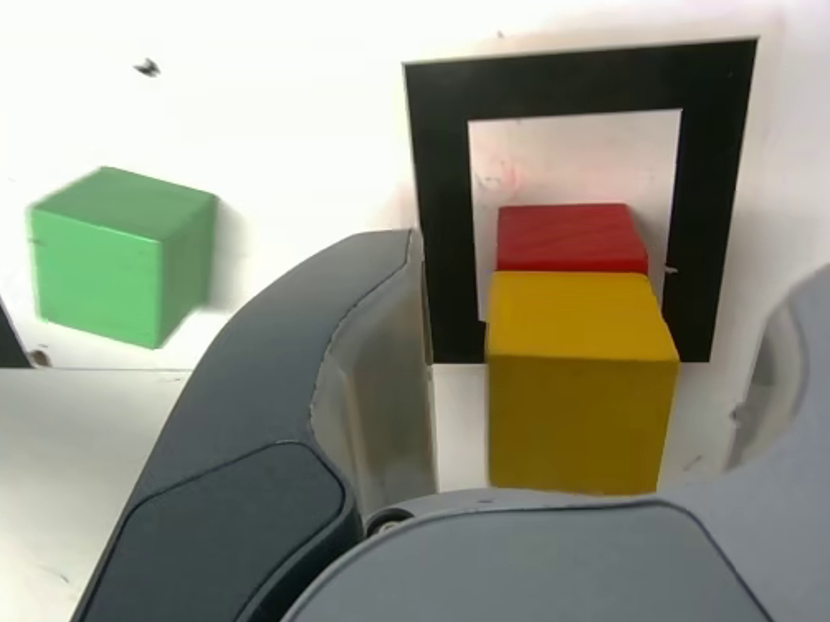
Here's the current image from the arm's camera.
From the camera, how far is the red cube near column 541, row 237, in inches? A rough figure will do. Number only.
7
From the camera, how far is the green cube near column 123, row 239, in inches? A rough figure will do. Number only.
7
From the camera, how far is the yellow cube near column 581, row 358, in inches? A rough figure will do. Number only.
5
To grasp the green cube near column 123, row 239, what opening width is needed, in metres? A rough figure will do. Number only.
0.06
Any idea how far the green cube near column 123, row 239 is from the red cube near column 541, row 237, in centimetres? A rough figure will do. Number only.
12
